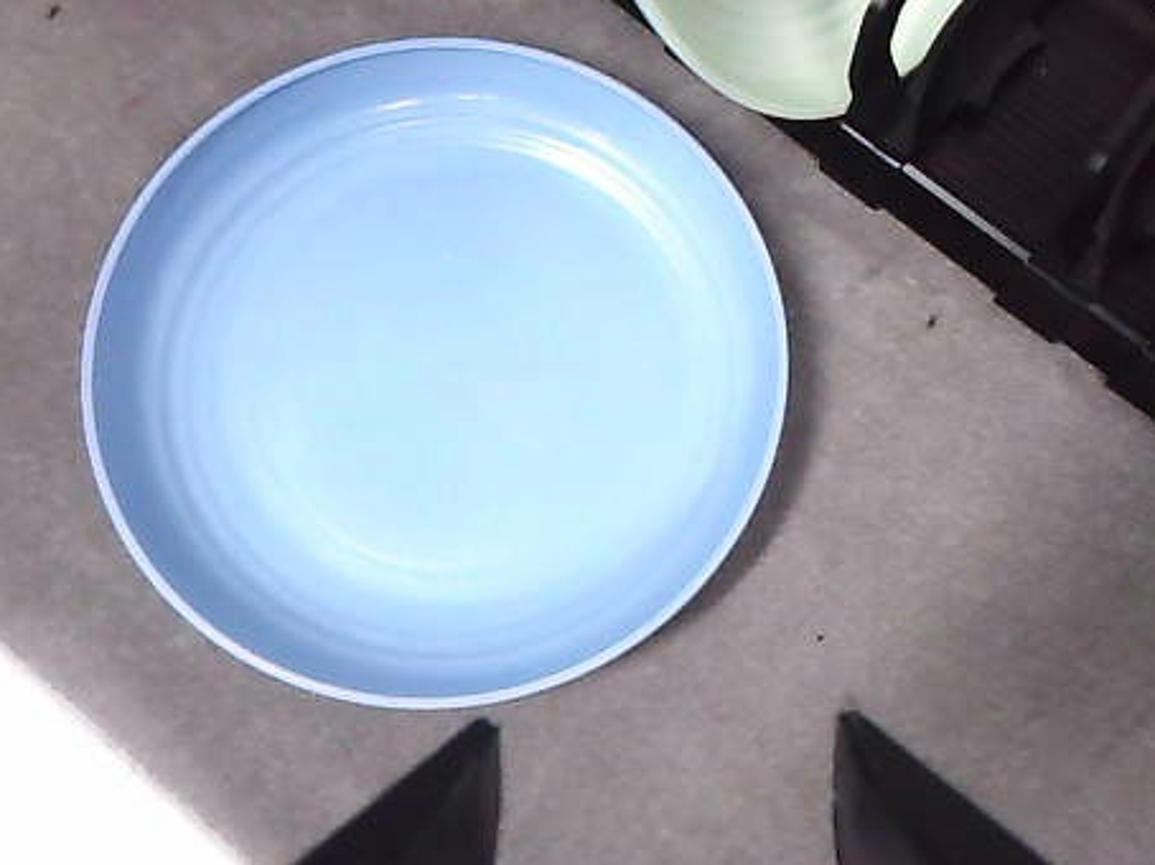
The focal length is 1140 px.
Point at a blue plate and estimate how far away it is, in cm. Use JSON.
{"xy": [433, 357], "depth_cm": 35.3}
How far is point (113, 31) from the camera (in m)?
0.38
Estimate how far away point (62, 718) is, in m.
0.33
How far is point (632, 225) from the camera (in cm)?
36.1
